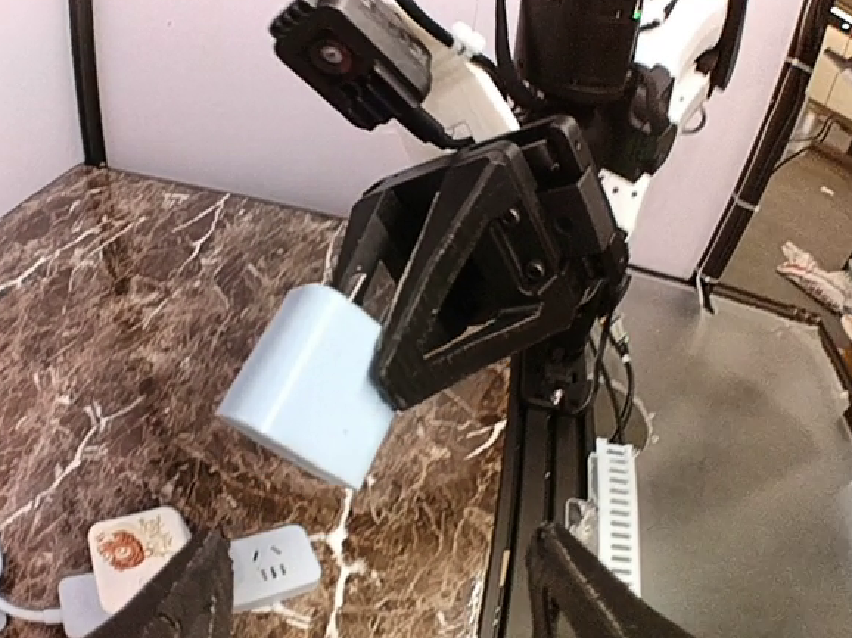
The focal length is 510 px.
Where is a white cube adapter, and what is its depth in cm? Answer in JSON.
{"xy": [304, 398], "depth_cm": 12.0}
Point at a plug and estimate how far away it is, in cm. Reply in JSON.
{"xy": [277, 568], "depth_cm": 28.4}
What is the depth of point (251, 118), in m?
0.71
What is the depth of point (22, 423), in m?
0.36
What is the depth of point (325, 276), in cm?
56.9
